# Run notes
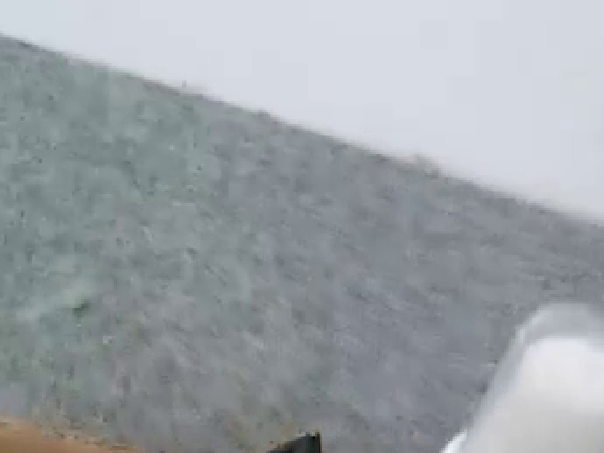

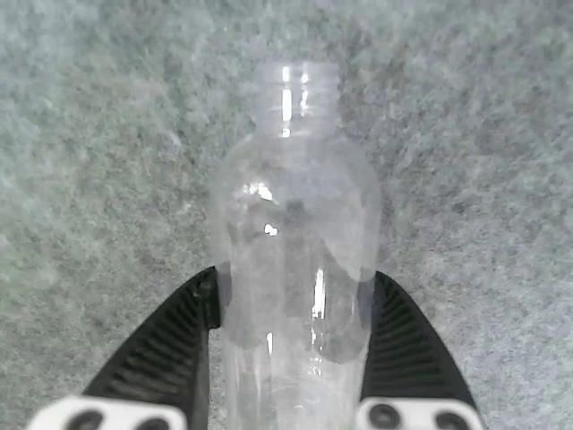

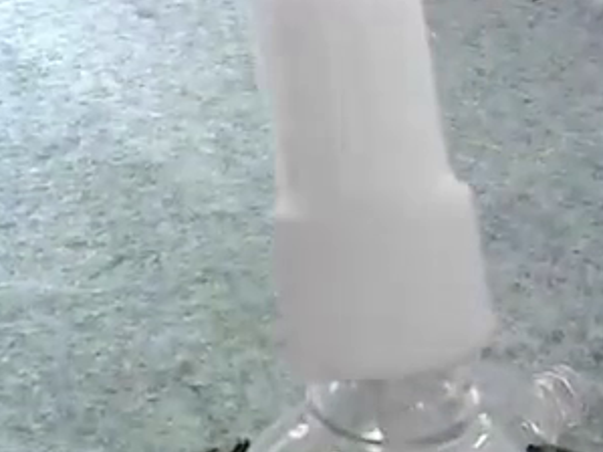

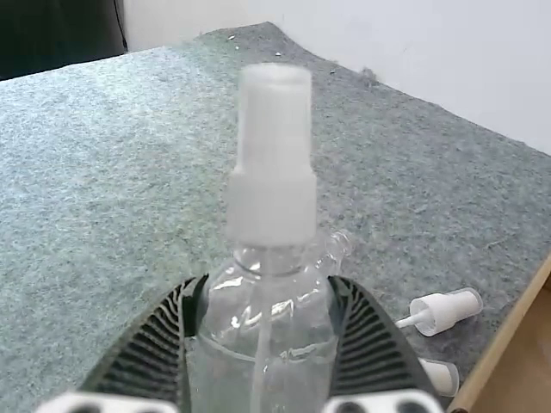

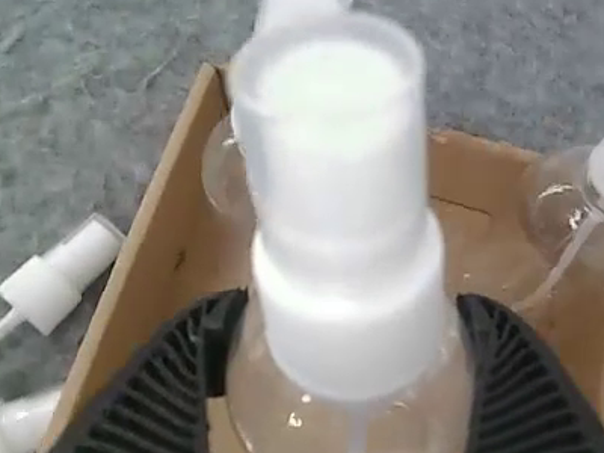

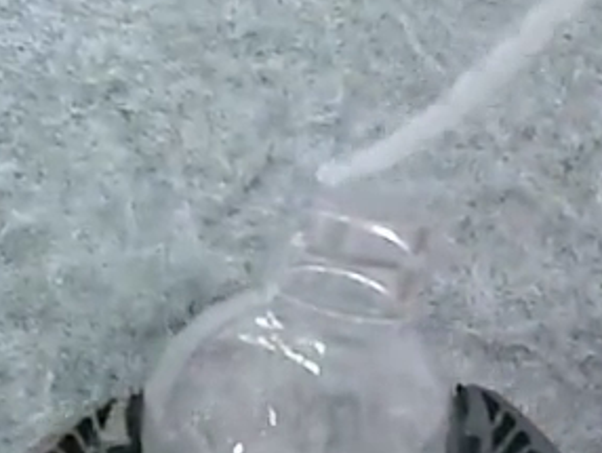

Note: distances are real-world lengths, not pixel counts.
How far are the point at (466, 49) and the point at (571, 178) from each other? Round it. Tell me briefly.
roughly 0.06 metres
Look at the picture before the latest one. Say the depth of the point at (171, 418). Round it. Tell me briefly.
Depth: 0.10 metres.
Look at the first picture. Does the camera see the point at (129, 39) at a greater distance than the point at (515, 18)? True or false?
True.
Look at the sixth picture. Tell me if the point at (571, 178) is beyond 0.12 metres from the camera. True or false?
True.
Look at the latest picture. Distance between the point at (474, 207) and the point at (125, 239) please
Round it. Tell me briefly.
I get 0.10 metres.
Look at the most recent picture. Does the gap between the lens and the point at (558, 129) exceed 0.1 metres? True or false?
True.
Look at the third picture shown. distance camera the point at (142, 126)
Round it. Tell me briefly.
Somewhere near 0.46 metres.
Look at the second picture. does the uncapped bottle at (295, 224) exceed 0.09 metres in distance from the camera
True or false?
True.
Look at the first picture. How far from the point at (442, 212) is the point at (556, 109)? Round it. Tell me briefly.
Estimated: 0.07 metres.
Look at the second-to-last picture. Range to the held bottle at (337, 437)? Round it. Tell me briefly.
About 0.11 metres from the camera.
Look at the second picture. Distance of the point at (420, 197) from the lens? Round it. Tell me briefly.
The camera is 0.13 metres from the point at (420, 197).
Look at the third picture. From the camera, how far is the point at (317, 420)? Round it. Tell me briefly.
The depth is 0.12 metres.
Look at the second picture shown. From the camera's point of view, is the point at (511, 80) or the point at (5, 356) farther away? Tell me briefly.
The point at (5, 356) sits farther back.
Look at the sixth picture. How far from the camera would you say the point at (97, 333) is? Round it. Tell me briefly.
The point at (97, 333) sits about 0.24 metres away.
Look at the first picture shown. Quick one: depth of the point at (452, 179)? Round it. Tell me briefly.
It's roughly 0.40 metres from the lens.
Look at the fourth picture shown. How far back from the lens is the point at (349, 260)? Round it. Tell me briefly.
Depth: 0.33 metres.
